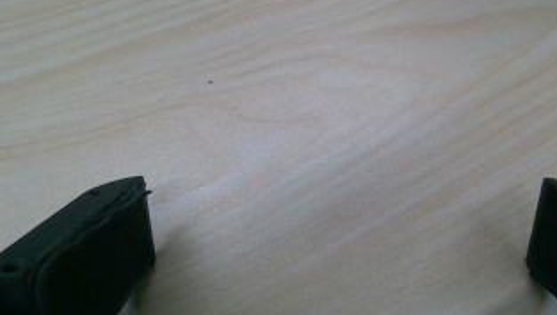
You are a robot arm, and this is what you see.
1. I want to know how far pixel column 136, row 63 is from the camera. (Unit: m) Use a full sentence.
In camera coordinates, pixel column 136, row 63 has a depth of 0.129 metres.
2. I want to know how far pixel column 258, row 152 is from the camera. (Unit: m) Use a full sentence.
In camera coordinates, pixel column 258, row 152 has a depth of 0.111 metres.
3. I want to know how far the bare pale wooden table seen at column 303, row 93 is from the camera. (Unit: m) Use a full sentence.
In camera coordinates, the bare pale wooden table seen at column 303, row 93 has a depth of 0.119 metres.
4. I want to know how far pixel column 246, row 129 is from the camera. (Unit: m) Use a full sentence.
In camera coordinates, pixel column 246, row 129 has a depth of 0.115 metres.
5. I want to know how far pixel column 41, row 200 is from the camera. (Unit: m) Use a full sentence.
In camera coordinates, pixel column 41, row 200 has a depth of 0.108 metres.
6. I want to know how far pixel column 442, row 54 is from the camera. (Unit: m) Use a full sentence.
In camera coordinates, pixel column 442, row 54 has a depth of 0.123 metres.
